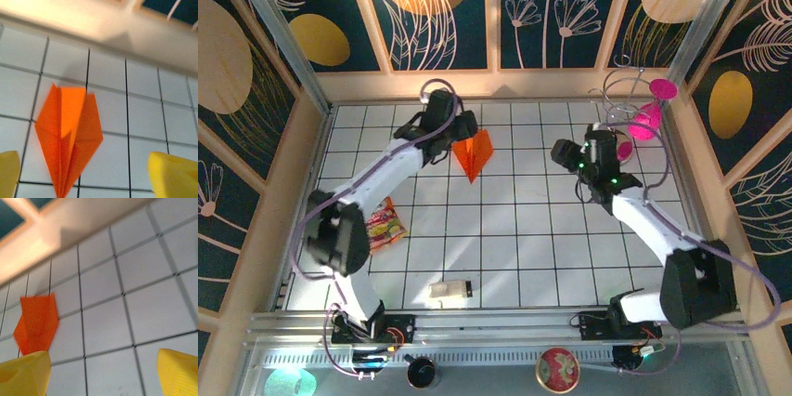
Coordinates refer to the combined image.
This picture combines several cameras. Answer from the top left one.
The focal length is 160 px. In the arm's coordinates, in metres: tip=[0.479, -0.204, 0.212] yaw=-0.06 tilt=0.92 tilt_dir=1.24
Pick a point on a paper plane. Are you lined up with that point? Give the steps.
Paper plane: at (69, 136)
Going straight down, the gripper lands at: (42, 167)
Offset right in the image ≈ 0.038 m
Offset up in the image ≈ 0.048 m
Image right, in the arm's axes = (cos(yaw), sin(yaw)) = (cos(-0.06), sin(-0.06)) = (0.998, -0.060)
Image up, in the arm's axes = (-sin(yaw), cos(yaw)) = (0.060, 0.998)
Move = offset right × image right + offset up × image up = 0.038 × (0.998, -0.060) + 0.048 × (0.060, 0.998) = (0.041, 0.046) m
Target = tip + move = (0.479, -0.204) + (0.041, 0.046) = (0.520, -0.158) m
Distance to move = √(0.041² + 0.046²) = 0.062 m
Lined up (within 0.02 m)? 0.062 ≥ 0.02, so no
